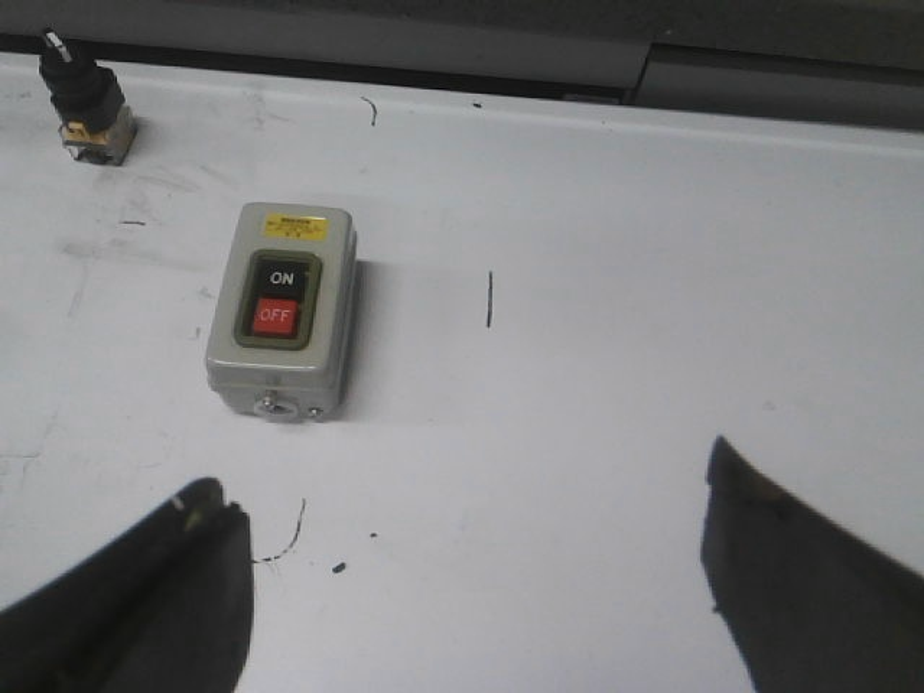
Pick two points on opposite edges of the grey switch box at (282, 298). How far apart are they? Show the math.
True span ≈ 10.5 cm
Edge pixels: (267, 417), (295, 206)
Span in the image = sqrt((295 - 267)^2 + (417 - 206)^2) = 213 px
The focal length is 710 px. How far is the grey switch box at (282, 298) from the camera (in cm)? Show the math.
Depth = focal length * true span / span in the image = 710 * 10.5 / 213 = 35.0 cm
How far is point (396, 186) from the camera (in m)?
0.435
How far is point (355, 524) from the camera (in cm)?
32.7
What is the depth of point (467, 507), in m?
0.335
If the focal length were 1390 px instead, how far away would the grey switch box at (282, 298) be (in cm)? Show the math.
Depth = focal length * true span / span in the image = 1390 * 10.5 / 213 = 68.5 cm
